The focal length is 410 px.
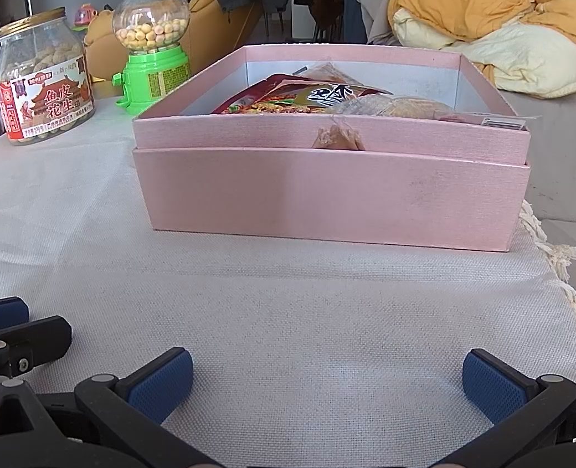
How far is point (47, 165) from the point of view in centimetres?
32.9

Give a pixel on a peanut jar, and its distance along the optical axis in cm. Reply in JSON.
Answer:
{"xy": [45, 82], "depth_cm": 36.5}

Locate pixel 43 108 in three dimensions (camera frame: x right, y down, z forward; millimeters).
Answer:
(-269, -138, 379)

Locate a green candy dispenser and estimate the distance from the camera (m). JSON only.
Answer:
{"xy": [150, 49], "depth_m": 0.391}

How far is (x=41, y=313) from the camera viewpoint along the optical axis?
0.178 metres

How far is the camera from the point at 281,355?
0.154 metres

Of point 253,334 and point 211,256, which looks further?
point 211,256

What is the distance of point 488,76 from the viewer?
2.310 ft

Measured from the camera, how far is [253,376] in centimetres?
14.7

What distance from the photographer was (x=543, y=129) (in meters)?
0.536

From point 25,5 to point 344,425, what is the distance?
9.608 feet

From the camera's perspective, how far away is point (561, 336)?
14.5cm

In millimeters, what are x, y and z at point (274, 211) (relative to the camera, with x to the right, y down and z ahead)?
(-7, -11, 206)

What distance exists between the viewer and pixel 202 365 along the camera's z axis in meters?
0.152

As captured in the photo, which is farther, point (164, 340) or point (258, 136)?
point (258, 136)

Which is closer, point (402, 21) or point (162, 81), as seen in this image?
point (162, 81)

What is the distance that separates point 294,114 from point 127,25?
12.26 inches

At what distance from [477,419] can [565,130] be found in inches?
23.57

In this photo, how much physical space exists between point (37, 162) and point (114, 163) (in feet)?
0.345

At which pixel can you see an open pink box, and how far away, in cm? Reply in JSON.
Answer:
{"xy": [333, 198], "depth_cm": 19.5}
